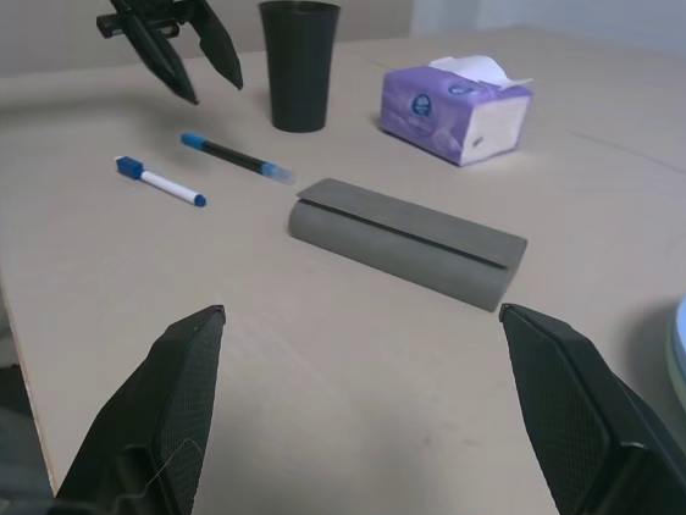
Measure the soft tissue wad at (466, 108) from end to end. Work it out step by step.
Actual size ≈ 14.9 cm
Endpoints: (383, 86), (521, 124)
Size in pixels = √((521 - 383)² + (124 - 86)²) = 143 px
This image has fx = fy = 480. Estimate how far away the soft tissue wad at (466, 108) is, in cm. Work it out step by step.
Distance from the camera = focal length × actual size / size in pixels = 480 × 14.9 / 143 = 50.0 cm
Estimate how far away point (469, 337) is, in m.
0.288
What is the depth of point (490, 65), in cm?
50.0
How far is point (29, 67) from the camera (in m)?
0.918
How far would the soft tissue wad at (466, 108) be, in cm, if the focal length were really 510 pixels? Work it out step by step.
Distance from the camera = focal length × actual size / size in pixels = 510 × 14.9 / 143 = 53.1 cm
